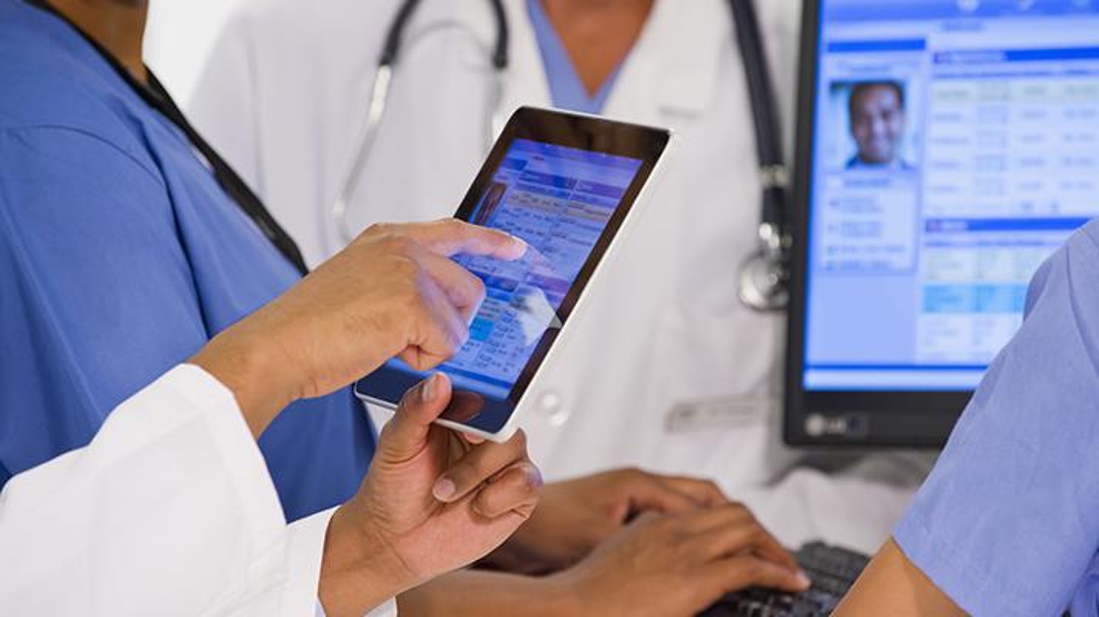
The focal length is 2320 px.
length of the tablet computer	0.19 meters
